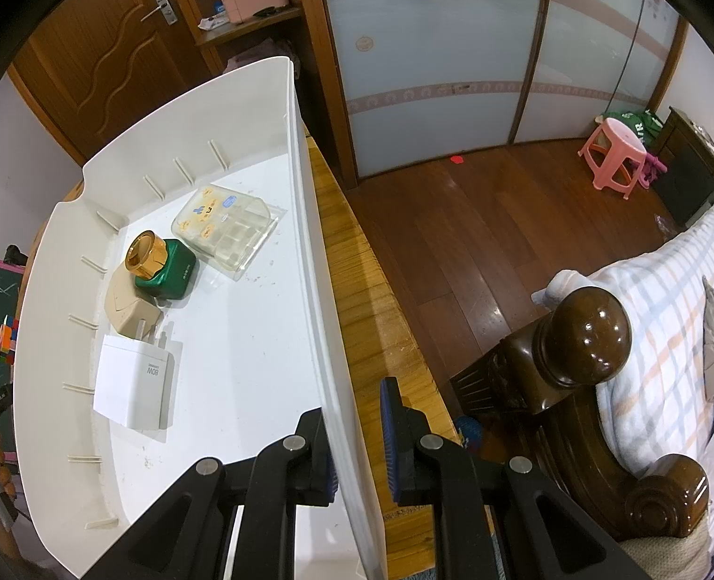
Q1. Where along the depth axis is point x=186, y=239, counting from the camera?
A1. Approximately 167 millimeters.

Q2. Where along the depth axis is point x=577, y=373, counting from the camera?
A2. Approximately 240 millimeters.

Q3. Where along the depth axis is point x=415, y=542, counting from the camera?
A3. Approximately 104 millimeters.

